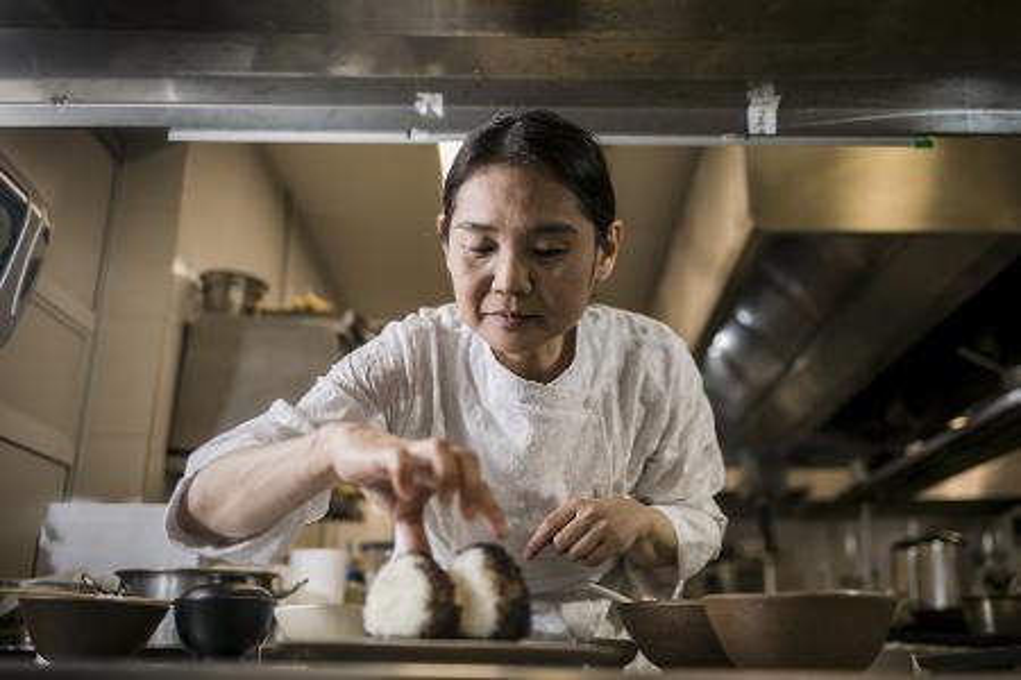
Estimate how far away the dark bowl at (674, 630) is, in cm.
102.4
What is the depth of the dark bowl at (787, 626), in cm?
88.2
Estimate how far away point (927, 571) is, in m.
4.020
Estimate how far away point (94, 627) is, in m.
0.945
